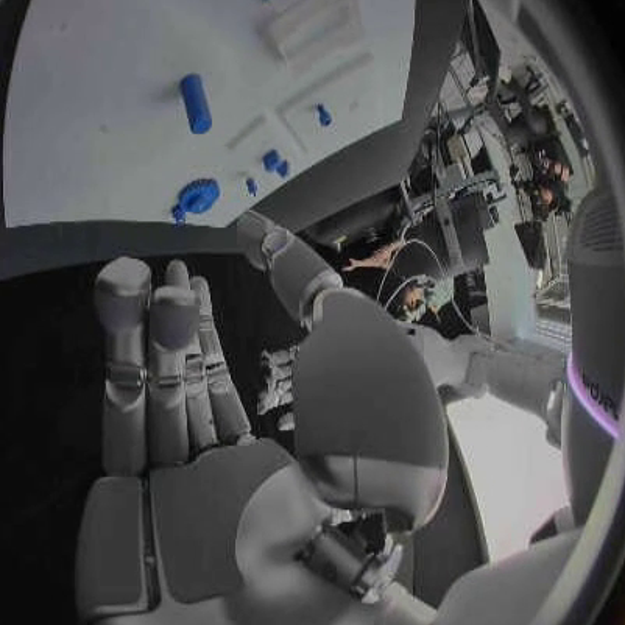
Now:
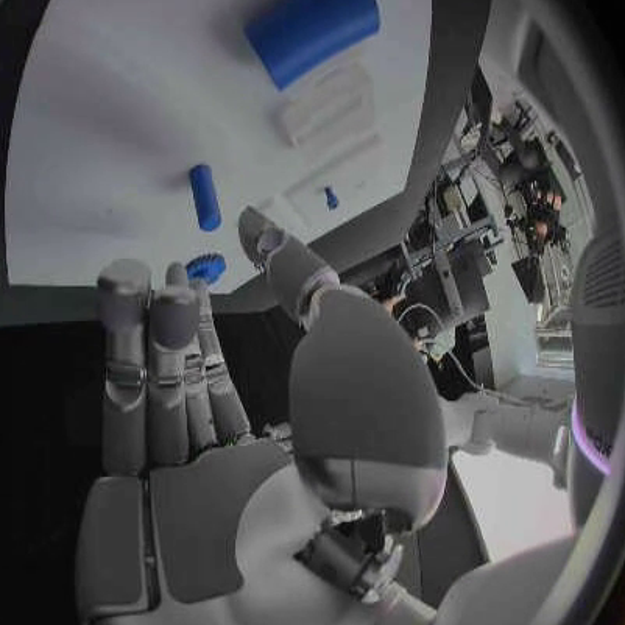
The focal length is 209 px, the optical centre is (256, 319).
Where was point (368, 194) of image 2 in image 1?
[363, 117]
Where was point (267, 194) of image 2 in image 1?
[259, 109]
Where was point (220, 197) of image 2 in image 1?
[212, 112]
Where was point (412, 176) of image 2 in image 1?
[408, 105]
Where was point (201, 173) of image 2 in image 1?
[192, 84]
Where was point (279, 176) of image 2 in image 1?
[270, 90]
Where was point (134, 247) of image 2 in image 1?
[128, 170]
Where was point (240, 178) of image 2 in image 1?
[231, 92]
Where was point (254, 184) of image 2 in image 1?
[246, 98]
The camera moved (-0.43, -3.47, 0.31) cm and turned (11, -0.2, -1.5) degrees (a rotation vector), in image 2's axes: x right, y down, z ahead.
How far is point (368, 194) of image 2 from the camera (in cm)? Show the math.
Match in image 1: (363, 117)
Lens distortion: too large to triangulate
Depth ≈ 25.9 cm
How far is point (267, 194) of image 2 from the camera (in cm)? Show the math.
Match in image 1: (259, 109)
Lens distortion: too large to triangulate
Depth ≈ 20.8 cm
